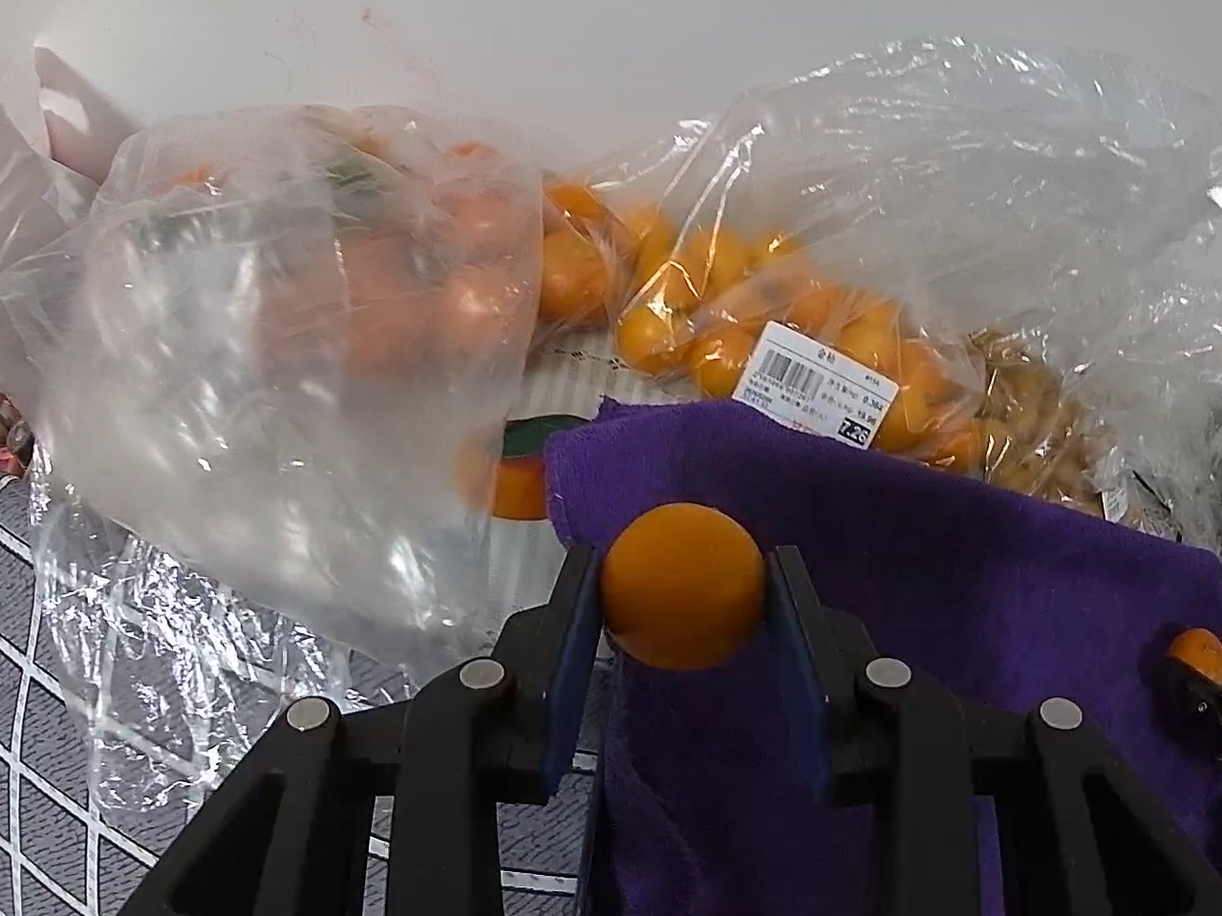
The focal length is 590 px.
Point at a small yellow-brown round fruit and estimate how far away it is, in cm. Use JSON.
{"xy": [683, 579], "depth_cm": 10.7}
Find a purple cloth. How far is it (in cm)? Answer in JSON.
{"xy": [726, 881], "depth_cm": 11.6}
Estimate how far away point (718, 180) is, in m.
0.210
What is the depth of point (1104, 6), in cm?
17.1
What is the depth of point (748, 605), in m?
0.109
